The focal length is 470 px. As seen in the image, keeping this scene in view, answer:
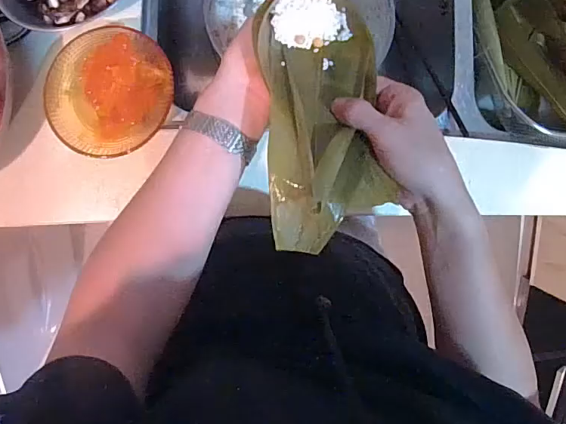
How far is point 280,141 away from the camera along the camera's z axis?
32.1cm

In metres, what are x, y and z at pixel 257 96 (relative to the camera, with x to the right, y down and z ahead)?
(-0.020, -0.090, 0.352)

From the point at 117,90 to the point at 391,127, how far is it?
274mm

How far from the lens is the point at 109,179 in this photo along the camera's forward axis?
0.485 metres

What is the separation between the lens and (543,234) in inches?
54.53

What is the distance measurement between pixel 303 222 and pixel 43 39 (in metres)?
0.368

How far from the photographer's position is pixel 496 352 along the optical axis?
0.327 meters

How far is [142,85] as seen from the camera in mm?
441

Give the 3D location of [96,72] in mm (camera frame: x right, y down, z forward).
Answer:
(-186, -142, 424)

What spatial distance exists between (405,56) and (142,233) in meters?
0.484

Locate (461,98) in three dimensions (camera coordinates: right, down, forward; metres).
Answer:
(0.238, -0.157, 0.579)

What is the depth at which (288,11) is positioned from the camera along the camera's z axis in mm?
358

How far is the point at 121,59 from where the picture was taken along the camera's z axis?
418mm

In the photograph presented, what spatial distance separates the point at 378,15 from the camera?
2.068ft

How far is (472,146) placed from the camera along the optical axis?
0.572 m
